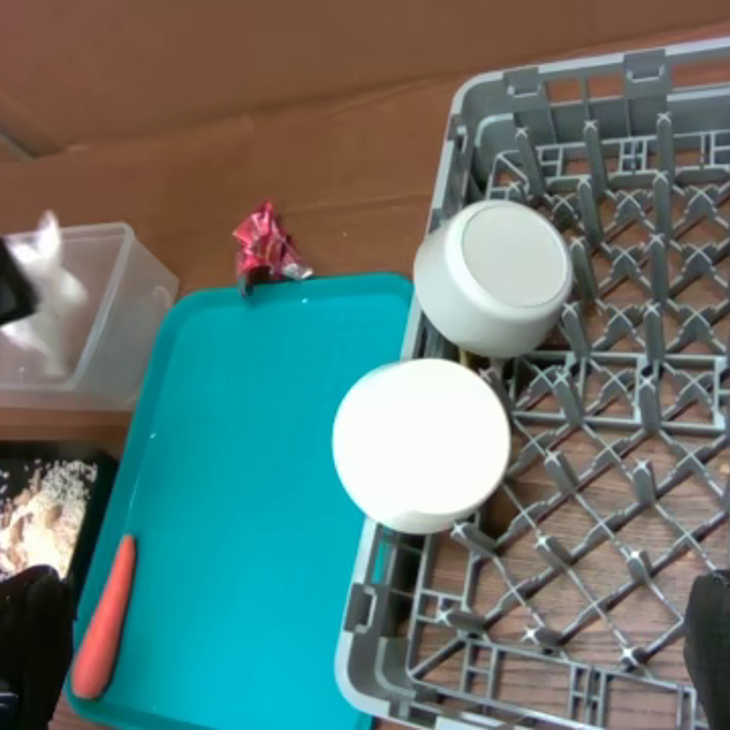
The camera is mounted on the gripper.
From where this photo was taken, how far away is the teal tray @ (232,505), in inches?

~23.1 in

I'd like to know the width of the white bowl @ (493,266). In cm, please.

~11.0 cm

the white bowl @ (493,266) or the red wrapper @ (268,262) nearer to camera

The white bowl

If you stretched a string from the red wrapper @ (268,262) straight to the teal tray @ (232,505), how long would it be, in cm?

~23.9 cm

